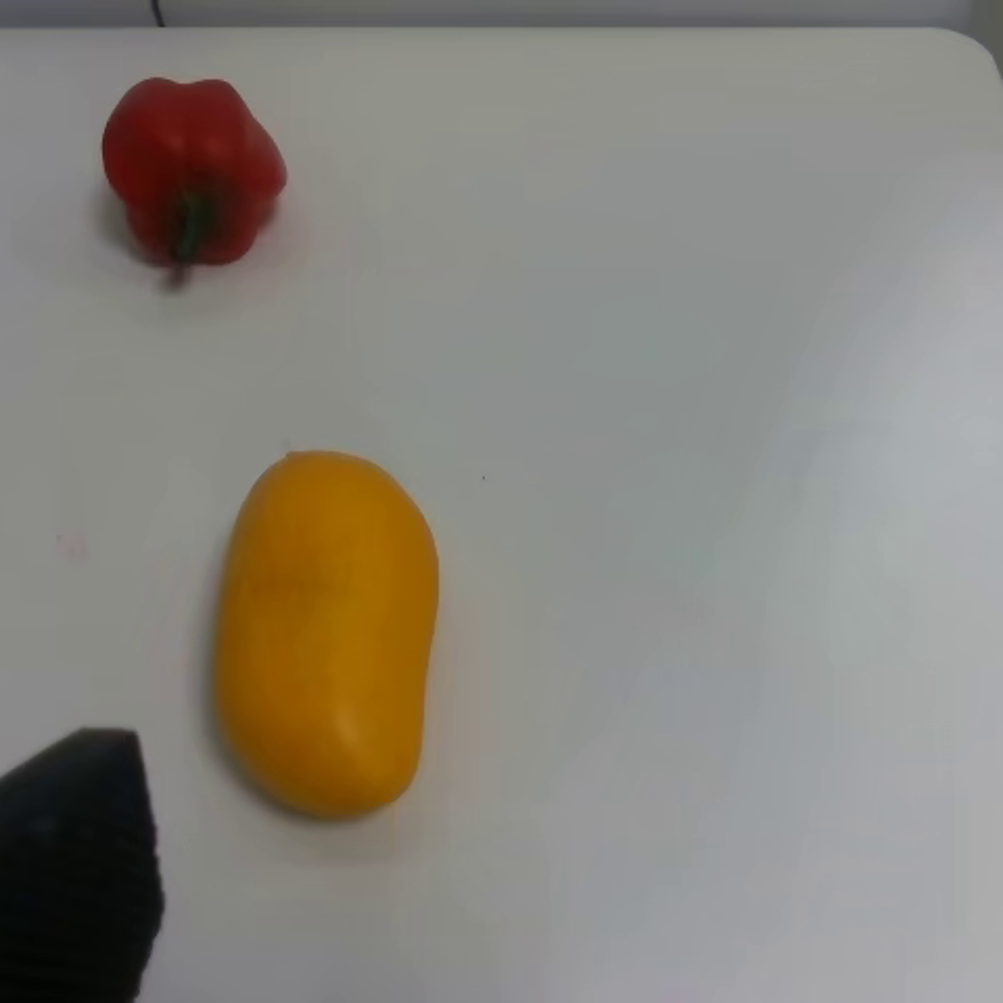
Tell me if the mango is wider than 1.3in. Yes
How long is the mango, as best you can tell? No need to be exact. 4in
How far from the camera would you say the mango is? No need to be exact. 14in
